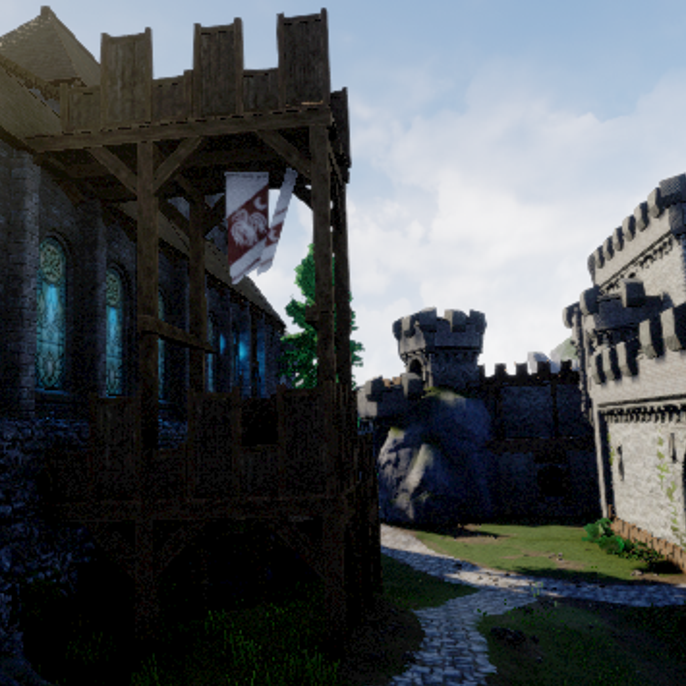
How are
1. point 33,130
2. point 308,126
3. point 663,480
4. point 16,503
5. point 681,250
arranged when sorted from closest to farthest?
point 16,503 → point 308,126 → point 33,130 → point 663,480 → point 681,250

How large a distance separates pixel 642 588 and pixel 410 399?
2762 cm

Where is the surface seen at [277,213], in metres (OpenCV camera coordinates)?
(-1.65, -3.23, 15.51)

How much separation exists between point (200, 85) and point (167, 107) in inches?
33.6

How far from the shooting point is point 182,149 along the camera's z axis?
13460 millimetres

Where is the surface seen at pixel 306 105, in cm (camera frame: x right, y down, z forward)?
(-78, -504, 1320)

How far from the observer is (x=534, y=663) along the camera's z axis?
14.0 metres

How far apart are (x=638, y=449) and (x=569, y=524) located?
10066 millimetres

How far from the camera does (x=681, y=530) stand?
29.7 metres

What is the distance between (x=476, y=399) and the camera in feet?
172

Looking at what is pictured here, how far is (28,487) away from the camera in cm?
1245

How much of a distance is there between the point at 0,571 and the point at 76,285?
772 centimetres

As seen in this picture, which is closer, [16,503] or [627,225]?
[16,503]

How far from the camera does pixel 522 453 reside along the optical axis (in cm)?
4960

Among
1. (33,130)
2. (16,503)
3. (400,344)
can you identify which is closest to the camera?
(16,503)

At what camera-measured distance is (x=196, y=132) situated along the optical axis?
13.4 m

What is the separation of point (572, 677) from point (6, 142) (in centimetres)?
1755

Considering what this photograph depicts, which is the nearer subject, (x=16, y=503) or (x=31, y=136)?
(x=16, y=503)

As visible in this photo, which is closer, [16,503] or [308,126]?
[16,503]

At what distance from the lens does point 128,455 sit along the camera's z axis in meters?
12.8

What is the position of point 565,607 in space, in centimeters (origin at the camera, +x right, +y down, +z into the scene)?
(862, 1029, 2381)

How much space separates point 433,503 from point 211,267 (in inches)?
1106

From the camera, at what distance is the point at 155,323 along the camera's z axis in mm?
13071
